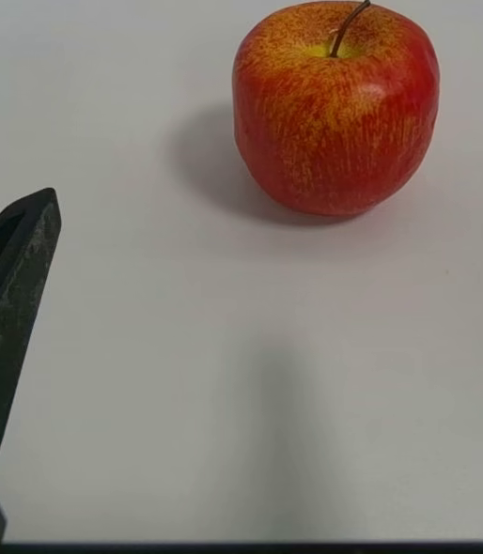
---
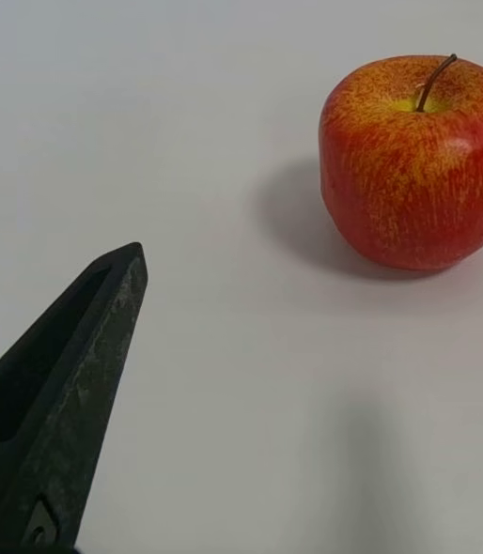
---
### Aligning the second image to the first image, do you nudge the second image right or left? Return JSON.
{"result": "left"}

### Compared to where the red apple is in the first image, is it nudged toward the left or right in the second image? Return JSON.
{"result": "right"}

